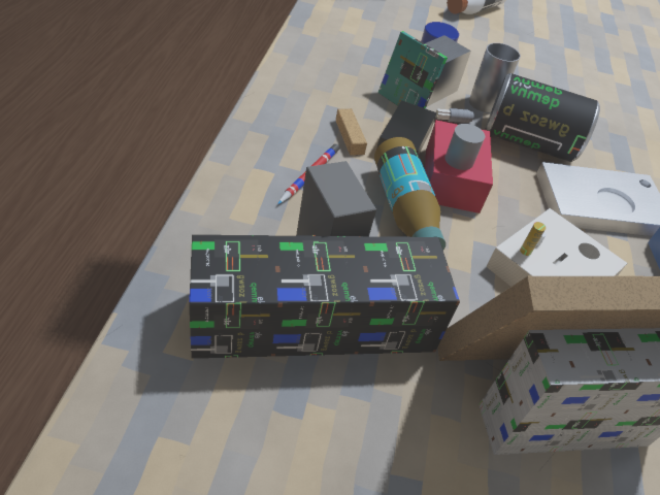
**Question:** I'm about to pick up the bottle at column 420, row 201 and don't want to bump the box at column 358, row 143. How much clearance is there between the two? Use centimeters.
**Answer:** 2.5 cm

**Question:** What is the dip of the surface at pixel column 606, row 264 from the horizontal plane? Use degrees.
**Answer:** 0 degrees

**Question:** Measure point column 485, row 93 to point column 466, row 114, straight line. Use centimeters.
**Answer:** 4.3 cm

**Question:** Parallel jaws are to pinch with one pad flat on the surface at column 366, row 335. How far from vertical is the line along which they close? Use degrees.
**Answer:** 90 degrees

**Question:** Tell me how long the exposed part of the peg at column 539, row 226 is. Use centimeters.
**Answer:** 3.4 cm

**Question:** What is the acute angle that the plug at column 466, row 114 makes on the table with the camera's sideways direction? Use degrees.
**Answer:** 4 degrees

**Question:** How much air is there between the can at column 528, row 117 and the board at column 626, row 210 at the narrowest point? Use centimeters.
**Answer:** 1.0 cm

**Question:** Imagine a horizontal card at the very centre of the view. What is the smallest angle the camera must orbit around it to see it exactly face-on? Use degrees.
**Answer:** 43 degrees

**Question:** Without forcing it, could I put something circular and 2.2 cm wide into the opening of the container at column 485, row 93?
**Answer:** Yes

